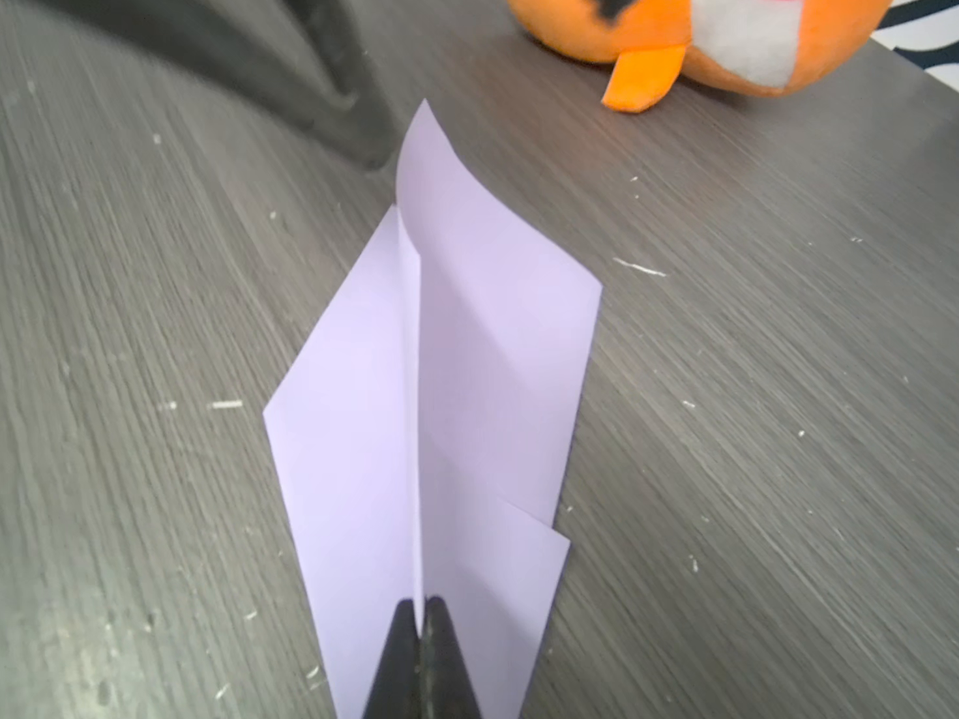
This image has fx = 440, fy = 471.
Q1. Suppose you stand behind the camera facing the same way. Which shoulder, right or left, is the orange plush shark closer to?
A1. right

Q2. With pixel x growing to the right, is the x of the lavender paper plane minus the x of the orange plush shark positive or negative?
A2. negative

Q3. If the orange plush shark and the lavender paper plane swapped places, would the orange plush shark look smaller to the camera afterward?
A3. no

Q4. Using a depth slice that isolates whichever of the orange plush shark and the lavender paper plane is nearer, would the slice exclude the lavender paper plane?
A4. no

